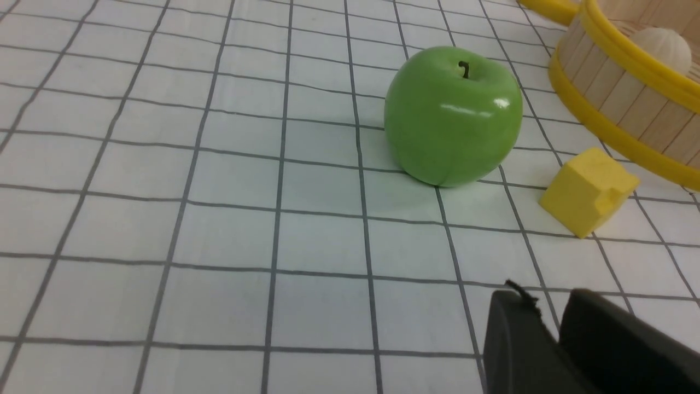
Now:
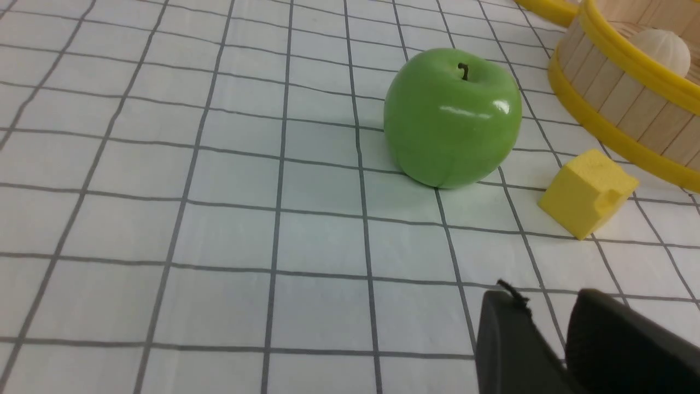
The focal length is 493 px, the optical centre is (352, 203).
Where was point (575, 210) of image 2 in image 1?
[575, 208]
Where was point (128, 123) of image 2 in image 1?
[128, 125]
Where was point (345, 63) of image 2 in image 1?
[346, 62]
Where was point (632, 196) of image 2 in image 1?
[633, 194]
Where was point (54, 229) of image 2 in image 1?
[55, 229]
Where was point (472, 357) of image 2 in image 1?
[473, 355]
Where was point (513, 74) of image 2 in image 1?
[513, 73]
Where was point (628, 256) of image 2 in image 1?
[629, 255]
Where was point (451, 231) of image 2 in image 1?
[452, 230]
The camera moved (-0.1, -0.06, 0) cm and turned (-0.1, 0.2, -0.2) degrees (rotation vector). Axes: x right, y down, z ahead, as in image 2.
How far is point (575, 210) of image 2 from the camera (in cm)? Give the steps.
Match in image 1: (575, 208)
Lens distortion: small
Without the rotation = (575, 208) rotated by (0.1, -0.2, 0.2) degrees = (573, 208)
Shift in x = 573 - 575 = -2 px, too small to triangulate
Depth: about 29.0 cm
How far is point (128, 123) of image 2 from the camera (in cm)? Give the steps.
Match in image 1: (128, 125)
Lens distortion: small
Without the rotation = (128, 125) rotated by (0.1, -0.2, 0.2) degrees = (126, 123)
Shift in x = 126 - 128 = -2 px, too small to triangulate
Depth: about 27.8 cm
